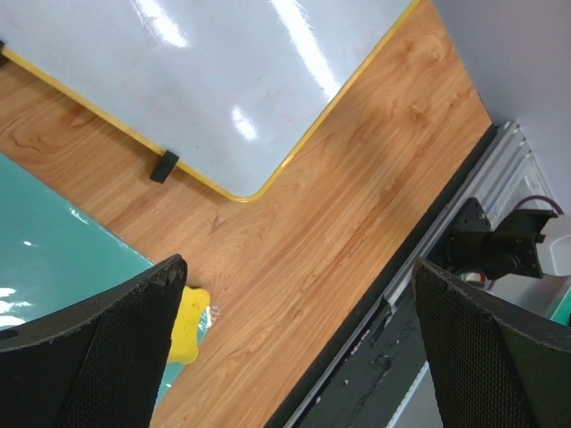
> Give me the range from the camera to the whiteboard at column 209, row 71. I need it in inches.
It's roughly 13.1 inches from the lens.
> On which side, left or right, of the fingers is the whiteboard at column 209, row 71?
That's left.
